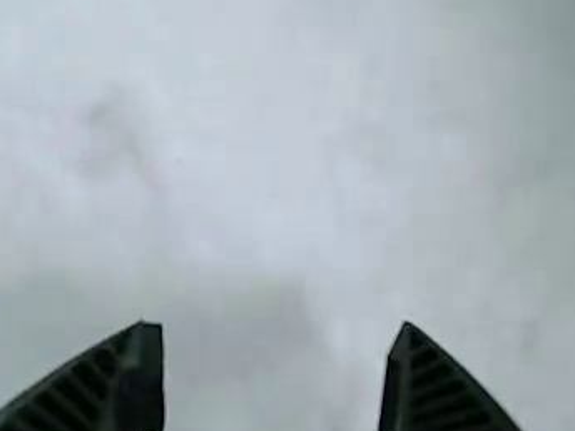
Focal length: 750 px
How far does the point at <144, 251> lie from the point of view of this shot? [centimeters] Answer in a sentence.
Judging by eye, the point at <144, 251> is 14.8 cm from the camera.
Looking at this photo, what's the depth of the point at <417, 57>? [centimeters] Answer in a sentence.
Seen from the camera, the point at <417, 57> lies at a depth of 15.5 cm.
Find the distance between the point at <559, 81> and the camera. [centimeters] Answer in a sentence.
The camera is separated from the point at <559, 81> by 15.4 cm.
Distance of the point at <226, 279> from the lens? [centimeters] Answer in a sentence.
The point at <226, 279> is at a depth of 14.8 cm.
